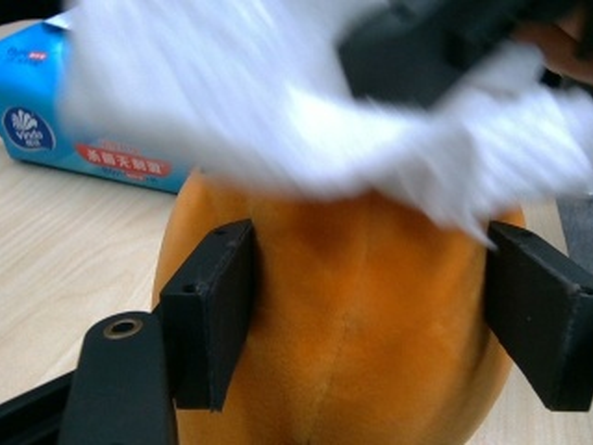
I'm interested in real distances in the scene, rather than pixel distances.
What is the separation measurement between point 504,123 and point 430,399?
5.7 cm

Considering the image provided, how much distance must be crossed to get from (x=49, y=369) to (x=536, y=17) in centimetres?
20.7

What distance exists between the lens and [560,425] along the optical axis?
158mm

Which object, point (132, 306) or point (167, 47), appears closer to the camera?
point (167, 47)

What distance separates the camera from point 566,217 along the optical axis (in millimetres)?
1291

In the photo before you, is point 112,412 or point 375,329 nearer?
point 112,412

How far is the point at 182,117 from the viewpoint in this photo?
0.233 feet

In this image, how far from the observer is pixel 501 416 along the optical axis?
0.160 metres

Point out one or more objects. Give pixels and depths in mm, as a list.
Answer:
- orange plush toy [354, 325]: 77 mm

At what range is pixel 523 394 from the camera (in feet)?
0.549

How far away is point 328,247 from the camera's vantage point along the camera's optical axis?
0.079 metres

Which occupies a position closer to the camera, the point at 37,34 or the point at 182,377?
the point at 182,377

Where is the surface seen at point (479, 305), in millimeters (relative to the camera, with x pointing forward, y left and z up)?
(85, -40, -18)

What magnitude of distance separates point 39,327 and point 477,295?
0.190 m

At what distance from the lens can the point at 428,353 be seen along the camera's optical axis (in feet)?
0.253

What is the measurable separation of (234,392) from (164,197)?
196 mm

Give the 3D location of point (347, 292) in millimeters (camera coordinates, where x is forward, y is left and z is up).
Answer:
(78, -10, -14)

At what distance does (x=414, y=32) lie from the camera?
7.3 cm
